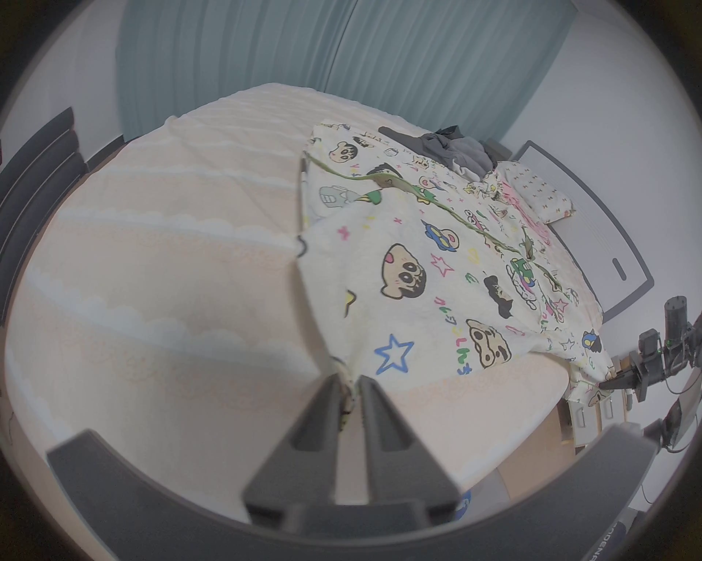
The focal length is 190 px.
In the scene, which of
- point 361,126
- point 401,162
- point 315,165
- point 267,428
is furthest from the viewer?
point 361,126

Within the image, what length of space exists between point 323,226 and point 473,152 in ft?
1.944

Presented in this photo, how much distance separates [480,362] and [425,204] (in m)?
0.172

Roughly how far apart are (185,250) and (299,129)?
296 millimetres

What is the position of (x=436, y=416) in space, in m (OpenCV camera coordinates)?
(0.048, 0.075, 0.085)

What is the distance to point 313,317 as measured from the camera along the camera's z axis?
3.90 inches

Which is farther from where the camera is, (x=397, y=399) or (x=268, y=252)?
(x=268, y=252)

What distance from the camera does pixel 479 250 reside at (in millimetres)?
200

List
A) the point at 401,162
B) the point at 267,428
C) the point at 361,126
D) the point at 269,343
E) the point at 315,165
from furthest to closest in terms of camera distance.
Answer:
the point at 361,126 → the point at 401,162 → the point at 315,165 → the point at 269,343 → the point at 267,428

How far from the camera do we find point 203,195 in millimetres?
123

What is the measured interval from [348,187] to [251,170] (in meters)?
0.102

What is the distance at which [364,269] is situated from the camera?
117mm

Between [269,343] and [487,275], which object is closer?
[269,343]

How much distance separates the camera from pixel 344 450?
66mm

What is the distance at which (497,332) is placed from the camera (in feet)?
0.397

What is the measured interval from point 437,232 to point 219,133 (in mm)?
317

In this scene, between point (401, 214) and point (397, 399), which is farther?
point (401, 214)

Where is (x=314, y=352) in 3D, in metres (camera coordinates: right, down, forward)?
(-0.017, 0.035, 0.088)

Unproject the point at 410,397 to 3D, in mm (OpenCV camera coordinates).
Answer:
(32, 62, 87)

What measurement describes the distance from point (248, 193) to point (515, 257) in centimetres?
36.8

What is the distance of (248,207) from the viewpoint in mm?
131

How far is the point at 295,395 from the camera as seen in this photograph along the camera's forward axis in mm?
74

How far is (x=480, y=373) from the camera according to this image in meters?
0.105
